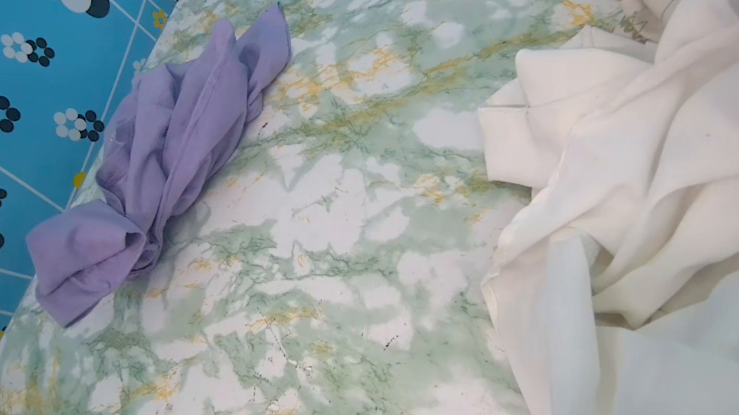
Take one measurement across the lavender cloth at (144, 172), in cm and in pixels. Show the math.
Physical size ≈ 34.5 cm
Opposite edges: (48, 312), (239, 37)
Apparent size = √((239 − 48)² + (312 − 37)²) = 335 px
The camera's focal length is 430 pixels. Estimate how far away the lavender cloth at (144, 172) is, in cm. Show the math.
Distance from the camera = focal length × physical size ÷ apparent size = 430 × 34.5 ÷ 335 = 44.3 cm
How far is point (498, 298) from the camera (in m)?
0.28
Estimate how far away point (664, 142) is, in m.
0.18
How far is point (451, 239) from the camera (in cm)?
33.4
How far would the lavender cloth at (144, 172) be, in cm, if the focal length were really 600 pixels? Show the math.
Distance from the camera = focal length × physical size ÷ apparent size = 600 × 34.5 ÷ 335 = 61.8 cm
